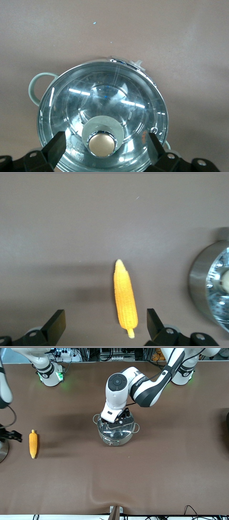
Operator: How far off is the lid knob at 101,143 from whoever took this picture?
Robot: 198 mm
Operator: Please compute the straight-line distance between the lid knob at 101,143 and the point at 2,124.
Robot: 361 mm
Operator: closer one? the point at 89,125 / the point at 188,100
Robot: The point at 89,125
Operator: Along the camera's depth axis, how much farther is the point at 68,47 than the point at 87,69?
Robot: 120 mm
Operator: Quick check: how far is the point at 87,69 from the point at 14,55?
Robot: 254 mm
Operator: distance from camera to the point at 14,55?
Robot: 359 mm
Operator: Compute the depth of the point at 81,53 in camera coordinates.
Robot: 360 mm
